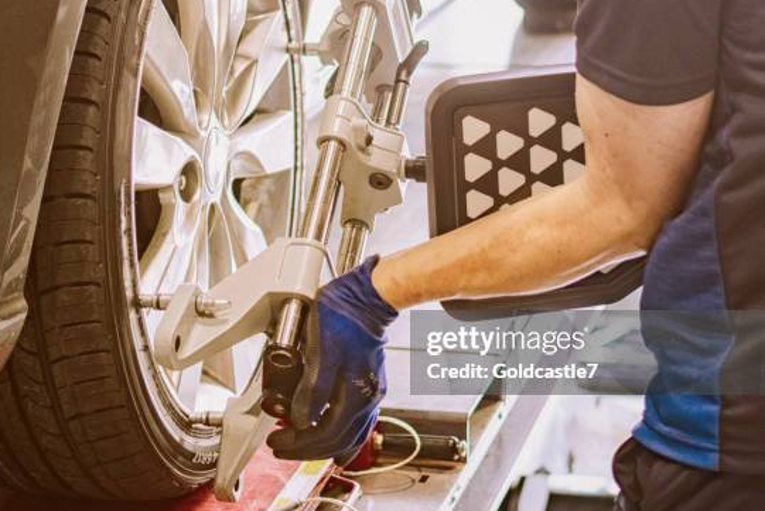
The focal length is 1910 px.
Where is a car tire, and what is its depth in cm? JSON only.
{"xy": [119, 198], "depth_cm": 176.0}
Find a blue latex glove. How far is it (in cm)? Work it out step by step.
Location: (340, 371)
Edge pixels: (316, 457), (369, 258)
Apparent size = √((369 − 316)² + (457 − 258)²) = 206 px
Physical size ≈ 19.2 cm
Depth = focal length × physical size ÷ apparent size = 1910 × 19.2 ÷ 206 = 178.0 cm
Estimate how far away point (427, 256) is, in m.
1.74
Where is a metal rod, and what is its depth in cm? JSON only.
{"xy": [323, 191], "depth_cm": 189.9}
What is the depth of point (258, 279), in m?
1.83
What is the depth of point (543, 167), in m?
1.87
